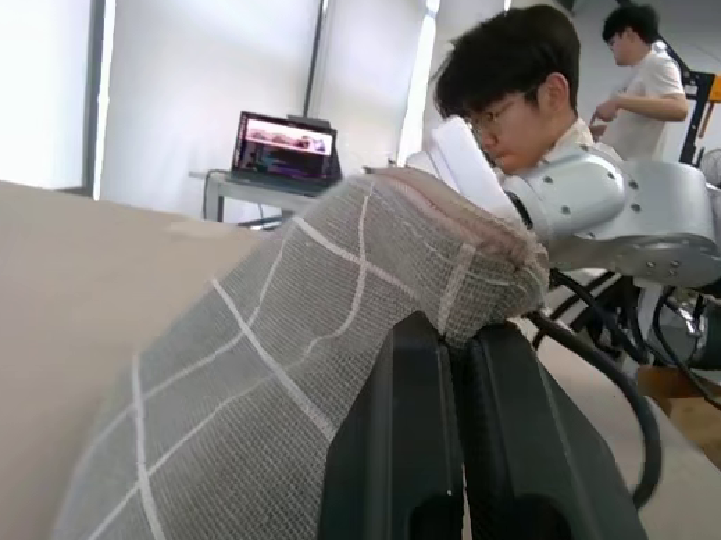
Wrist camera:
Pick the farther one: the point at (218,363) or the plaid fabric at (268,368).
The point at (218,363) is the more distant one.
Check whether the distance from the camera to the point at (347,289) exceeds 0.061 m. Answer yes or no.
Yes
